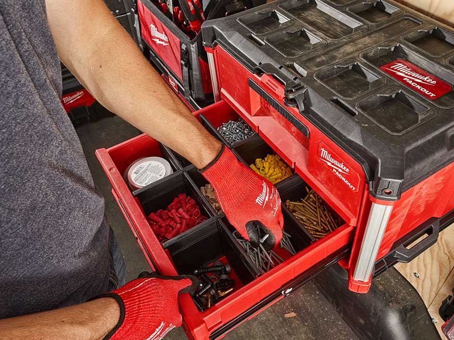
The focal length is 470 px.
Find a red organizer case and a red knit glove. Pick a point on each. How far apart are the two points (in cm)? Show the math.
Red organizer case: at (334, 189), depth ≈ 84.0 cm
Red knit glove: at (247, 199), depth ≈ 89.2 cm
Gap across the image ≈ 16.2 cm
Depth gap = 89.2 − 84.0 = 5.2 cm
Distance = √(gap across the image² + depth gap²) = √(16.2² + 5.2²) = 17.0 cm
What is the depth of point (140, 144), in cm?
108.9
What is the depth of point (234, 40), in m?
0.929
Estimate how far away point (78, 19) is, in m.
0.758
